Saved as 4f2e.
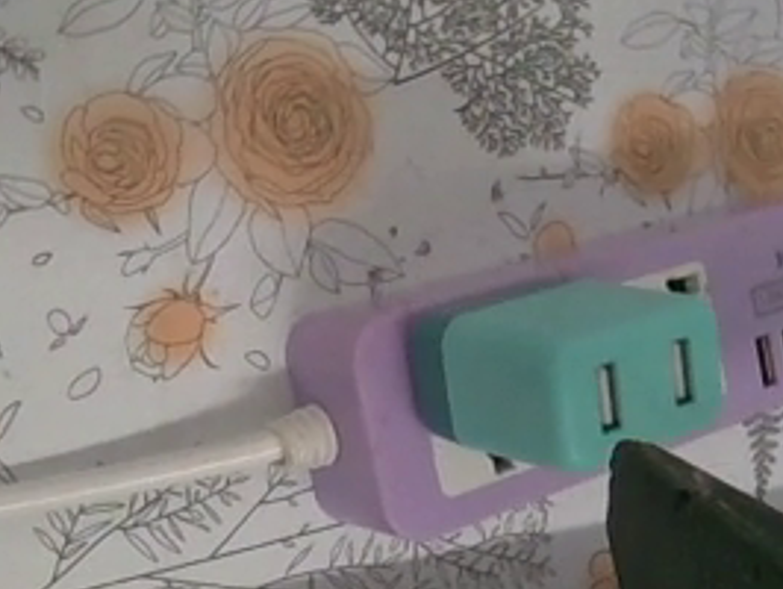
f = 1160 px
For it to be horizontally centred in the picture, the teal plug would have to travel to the left.
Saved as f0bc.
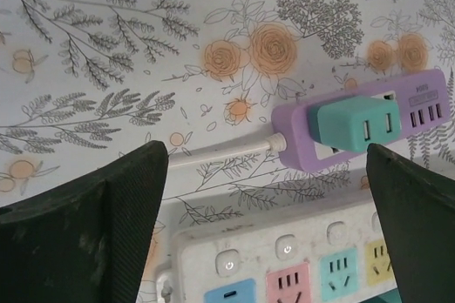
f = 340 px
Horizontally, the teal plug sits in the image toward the right.
